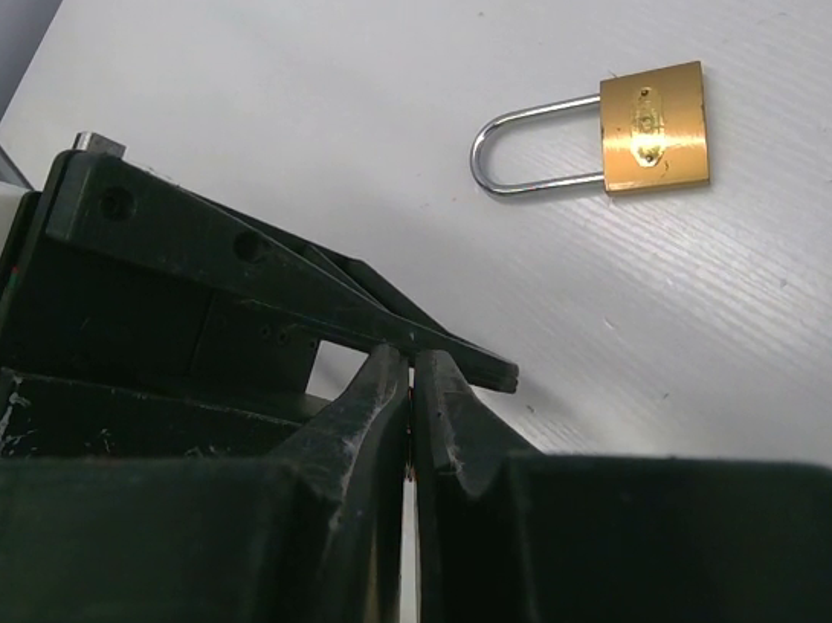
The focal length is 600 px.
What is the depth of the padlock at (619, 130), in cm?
29.2
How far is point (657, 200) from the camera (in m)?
0.279
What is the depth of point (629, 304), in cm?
27.8
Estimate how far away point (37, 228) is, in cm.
13.6
